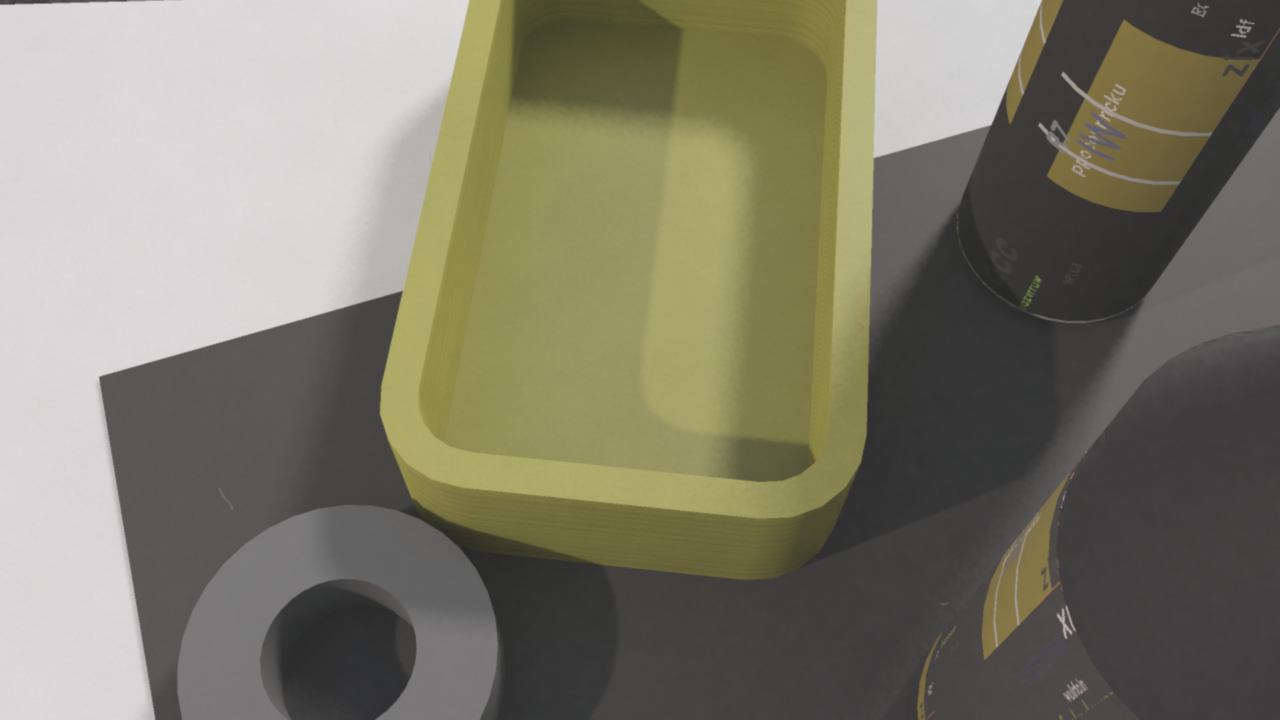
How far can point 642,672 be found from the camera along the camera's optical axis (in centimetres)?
27.9

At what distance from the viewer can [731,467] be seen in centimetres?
29.9

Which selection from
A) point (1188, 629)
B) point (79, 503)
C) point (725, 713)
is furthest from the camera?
point (79, 503)

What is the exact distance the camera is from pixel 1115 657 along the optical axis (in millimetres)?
164

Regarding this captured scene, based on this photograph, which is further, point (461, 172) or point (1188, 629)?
point (461, 172)

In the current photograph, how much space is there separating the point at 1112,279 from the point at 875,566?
3.46 inches

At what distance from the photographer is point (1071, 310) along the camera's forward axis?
1.021ft

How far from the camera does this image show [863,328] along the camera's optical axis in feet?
0.90

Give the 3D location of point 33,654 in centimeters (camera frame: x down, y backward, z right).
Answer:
(6.5, -28.0, -13.4)

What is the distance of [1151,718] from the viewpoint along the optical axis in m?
0.16

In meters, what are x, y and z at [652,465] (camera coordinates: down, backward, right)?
(0.025, -0.299, 0.003)

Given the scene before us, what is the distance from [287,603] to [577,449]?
0.245 feet

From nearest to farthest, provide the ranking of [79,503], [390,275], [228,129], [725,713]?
[725,713] → [79,503] → [390,275] → [228,129]

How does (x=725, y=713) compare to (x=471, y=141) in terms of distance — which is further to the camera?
(x=471, y=141)

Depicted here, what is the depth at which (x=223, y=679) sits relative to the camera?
10.16 inches

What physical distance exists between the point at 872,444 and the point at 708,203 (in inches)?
3.06

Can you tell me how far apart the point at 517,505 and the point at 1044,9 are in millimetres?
149

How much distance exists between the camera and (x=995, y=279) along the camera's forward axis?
0.32 metres

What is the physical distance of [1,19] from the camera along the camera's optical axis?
0.37 m

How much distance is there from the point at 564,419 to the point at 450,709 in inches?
3.02

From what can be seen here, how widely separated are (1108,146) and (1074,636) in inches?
4.90

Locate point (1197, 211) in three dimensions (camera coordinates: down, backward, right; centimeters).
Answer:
(-3.3, -28.1, 12.3)

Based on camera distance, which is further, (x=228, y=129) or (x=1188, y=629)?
(x=228, y=129)
